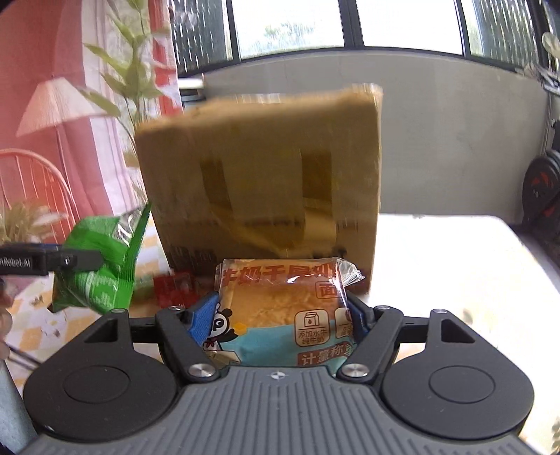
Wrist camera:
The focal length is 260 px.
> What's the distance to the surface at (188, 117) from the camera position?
Around 0.249 m
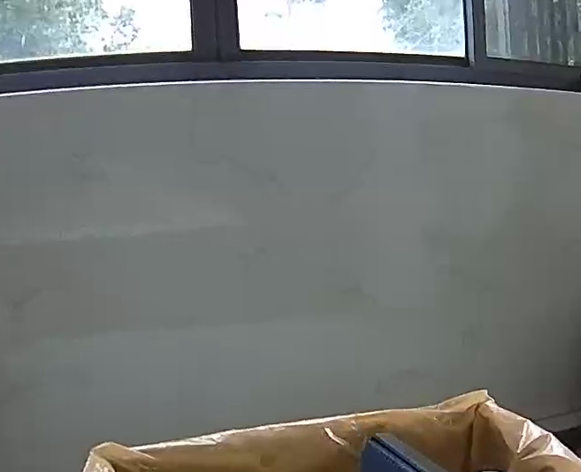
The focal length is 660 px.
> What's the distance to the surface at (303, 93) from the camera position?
Around 1.503 m
